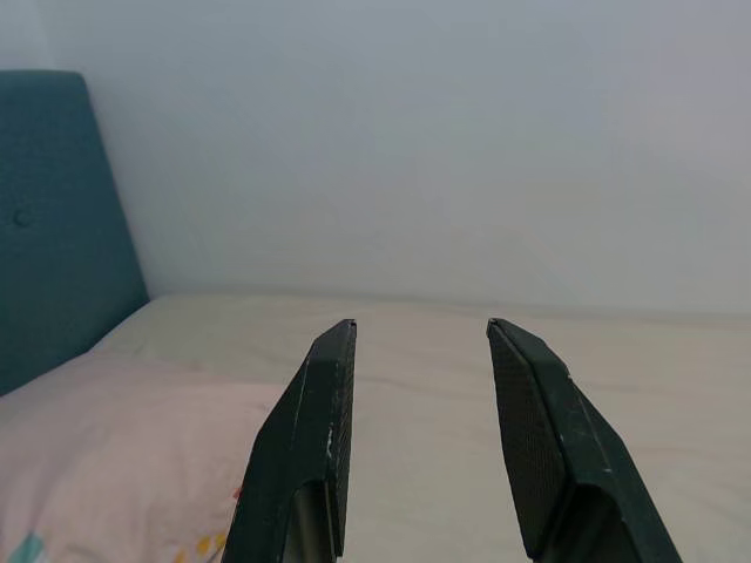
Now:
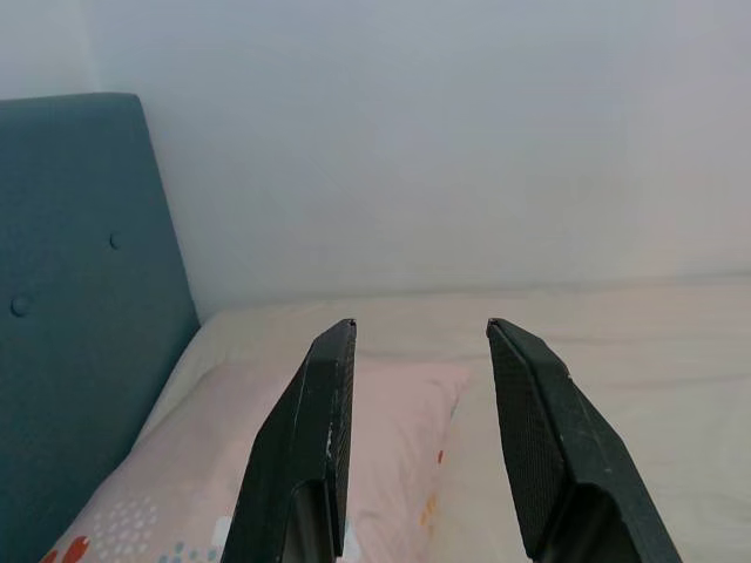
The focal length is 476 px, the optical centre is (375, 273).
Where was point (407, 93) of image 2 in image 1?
[344, 80]
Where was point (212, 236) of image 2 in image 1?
[158, 218]
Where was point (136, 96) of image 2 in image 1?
[80, 74]
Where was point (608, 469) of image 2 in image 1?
on the gripper
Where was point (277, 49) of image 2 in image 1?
[211, 30]
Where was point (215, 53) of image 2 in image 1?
[153, 33]
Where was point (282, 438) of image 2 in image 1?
on the gripper
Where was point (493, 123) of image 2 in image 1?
[440, 118]
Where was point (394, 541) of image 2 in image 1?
out of view
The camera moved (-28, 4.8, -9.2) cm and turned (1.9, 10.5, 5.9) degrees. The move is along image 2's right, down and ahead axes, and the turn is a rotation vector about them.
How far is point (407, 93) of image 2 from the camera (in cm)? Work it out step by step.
Same point in image 1: (344, 80)
Lens distortion: small
Without the rotation = (344, 80) rotated by (-1.9, -10.5, -5.9) degrees = (236, 101)
Disparity in x = 236 - 407 = -171 px
Pixels from centre = 236 - 375 = -139 px
Depth = (focal length × move right - pixels from centre × move ahead) / disparity = (476 × (-28) - (-139) × (-9.2)) / (-171) = (-13328 - 1278.8) / (-171) = -14606.8 / (-171) = 85.4 cm
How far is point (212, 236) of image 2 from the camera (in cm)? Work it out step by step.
Same point in image 1: (158, 218)
Lens distortion: small
Without the rotation = (158, 218) rotated by (-1.9, -10.5, -5.9) degrees = (38, 259)
Disparity in x = 38 - 212 = -174 px
Pixels from centre = 38 - 375 = -337 px
Depth = (focal length × move right - pixels from centre × move ahead) / disparity = (476 × (-28) - (-337) × (-9.2)) / (-174) = (-13328 - 3100.4) / (-174) = -16428.4 / (-174) = 94.4 cm
